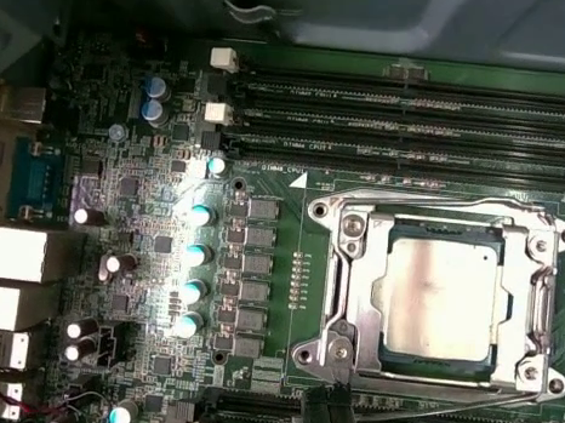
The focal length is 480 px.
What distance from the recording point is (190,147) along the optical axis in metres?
0.19

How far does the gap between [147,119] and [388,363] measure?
12.8cm

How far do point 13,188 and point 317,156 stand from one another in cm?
11.4

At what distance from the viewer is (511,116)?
0.18m

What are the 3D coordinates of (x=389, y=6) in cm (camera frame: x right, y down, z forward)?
(3.6, -6.8, 15.8)

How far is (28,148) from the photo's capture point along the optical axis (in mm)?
182

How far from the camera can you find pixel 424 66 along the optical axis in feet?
0.60

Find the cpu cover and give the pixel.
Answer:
(355, 309)

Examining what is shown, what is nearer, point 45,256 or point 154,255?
point 45,256

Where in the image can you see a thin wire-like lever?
[468, 405]

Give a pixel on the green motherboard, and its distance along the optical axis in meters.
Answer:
[267,309], 0.183 meters

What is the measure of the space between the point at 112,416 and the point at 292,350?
0.07 metres

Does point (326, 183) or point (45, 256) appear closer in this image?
point (45, 256)

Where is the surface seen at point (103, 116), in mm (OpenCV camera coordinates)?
(-71, -37, 190)

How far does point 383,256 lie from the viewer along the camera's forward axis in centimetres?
17.5

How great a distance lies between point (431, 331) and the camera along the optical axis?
0.17 meters

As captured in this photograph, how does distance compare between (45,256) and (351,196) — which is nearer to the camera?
(45,256)

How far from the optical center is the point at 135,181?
18.8 centimetres

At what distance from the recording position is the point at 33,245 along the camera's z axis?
16.0 centimetres

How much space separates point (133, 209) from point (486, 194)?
13.5 centimetres
